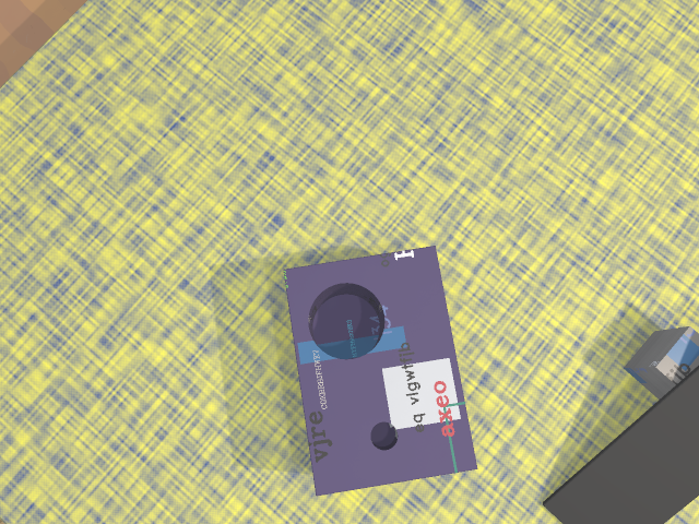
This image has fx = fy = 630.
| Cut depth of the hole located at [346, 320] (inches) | 2 |
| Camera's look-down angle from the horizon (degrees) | 80 |
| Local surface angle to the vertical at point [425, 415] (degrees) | 90 |
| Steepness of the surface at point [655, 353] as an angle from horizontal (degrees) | 90 |
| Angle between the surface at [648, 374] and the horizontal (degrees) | 90 |
